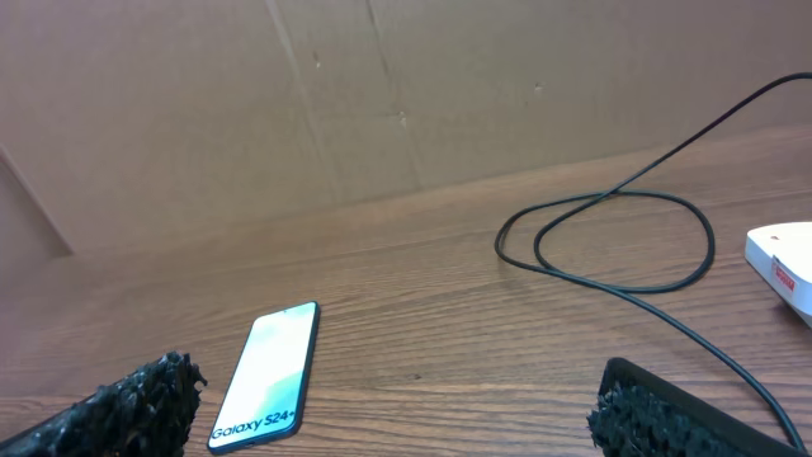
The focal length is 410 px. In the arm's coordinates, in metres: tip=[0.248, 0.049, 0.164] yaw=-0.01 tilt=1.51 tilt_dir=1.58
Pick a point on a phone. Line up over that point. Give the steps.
Phone: at (263, 404)
Going straight down, the gripper lands: below the image
Error right in the image ≈ -0.172 m
Error up in the image ≈ 0.159 m
Image right, in the arm's axes = (cos(yaw), sin(yaw)) = (cos(-0.01), sin(-0.01)) = (1.000, -0.010)
Image up, in the arm's axes = (-sin(yaw), cos(yaw)) = (0.010, 1.000)
Move = error right * image right + error up * image up = -0.172 * (1.000, -0.010) + 0.159 * (0.010, 1.000) = (-0.170, 0.161) m
New position = tip + move = (0.248, 0.049) + (-0.170, 0.161) = (0.078, 0.210) m
Length of the move = sqrt((-0.170)^2 + 0.161^2) = 0.234 m
Already lined up (within 0.02 m)? 0.234 >= 0.02, so no
